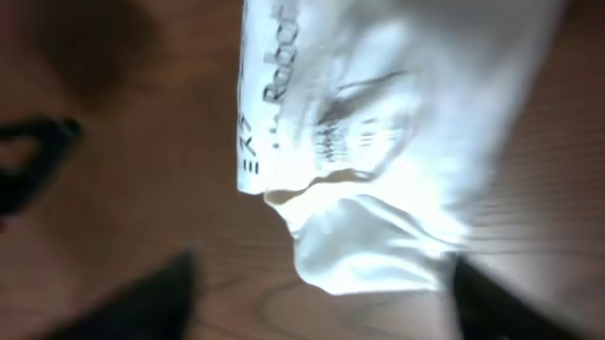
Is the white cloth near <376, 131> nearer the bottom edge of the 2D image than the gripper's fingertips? no
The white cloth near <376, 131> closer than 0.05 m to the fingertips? no
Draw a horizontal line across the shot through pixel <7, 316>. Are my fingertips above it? yes
